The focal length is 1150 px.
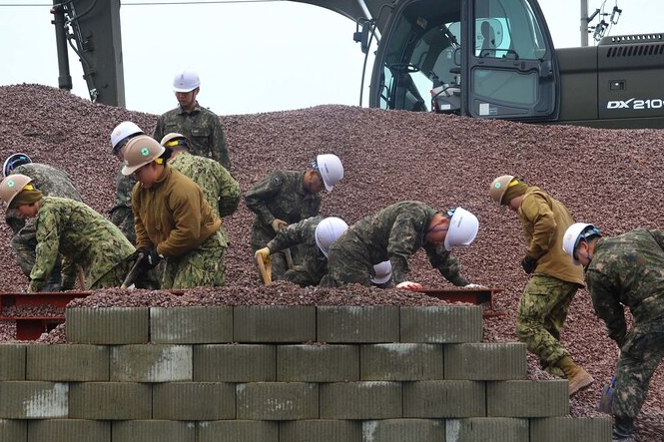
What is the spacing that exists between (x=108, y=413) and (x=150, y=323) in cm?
50

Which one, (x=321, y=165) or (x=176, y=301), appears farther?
(x=321, y=165)

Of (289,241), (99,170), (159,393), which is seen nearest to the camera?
(159,393)

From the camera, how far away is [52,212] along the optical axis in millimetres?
7687

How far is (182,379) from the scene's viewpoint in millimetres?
5928

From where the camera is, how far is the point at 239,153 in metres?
12.4

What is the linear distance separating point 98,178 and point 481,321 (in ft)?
21.2

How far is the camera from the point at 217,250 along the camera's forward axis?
7489 mm

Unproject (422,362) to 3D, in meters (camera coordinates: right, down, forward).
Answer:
(0.47, 0.73, 6.05)

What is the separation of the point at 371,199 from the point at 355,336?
5.15 m

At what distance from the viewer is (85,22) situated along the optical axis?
13513 mm

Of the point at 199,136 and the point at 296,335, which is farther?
the point at 199,136

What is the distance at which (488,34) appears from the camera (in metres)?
12.3

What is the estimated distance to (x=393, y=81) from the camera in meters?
13.2

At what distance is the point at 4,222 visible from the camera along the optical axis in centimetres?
1067

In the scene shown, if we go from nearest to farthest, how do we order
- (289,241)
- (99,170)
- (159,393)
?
(159,393)
(289,241)
(99,170)

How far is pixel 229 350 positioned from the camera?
595cm

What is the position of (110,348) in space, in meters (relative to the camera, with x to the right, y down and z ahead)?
(-1.15, 0.66, 5.93)

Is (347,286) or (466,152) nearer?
(347,286)

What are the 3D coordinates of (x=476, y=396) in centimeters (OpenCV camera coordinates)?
(75, 91, 606)

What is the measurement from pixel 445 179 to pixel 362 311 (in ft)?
19.0

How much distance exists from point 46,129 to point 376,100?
148 inches

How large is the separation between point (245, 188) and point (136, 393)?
567 centimetres
